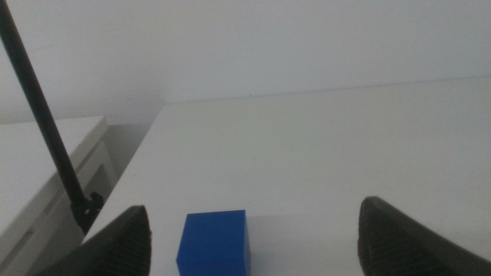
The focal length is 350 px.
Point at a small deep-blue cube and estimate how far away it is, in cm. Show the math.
Pixel: (213, 254)
Opposite edges: (180, 243), (248, 243)
Span in the image = 248 - 180 = 68 px
Actual span ≈ 5.3 cm
Depth = focal length * actual span / span in the image = 350 * 5.3 / 68 = 27.3 cm
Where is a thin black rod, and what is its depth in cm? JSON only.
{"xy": [11, 37], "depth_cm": 37.8}
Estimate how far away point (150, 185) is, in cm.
43.8
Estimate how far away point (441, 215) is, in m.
0.33
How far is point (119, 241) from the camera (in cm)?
9.5
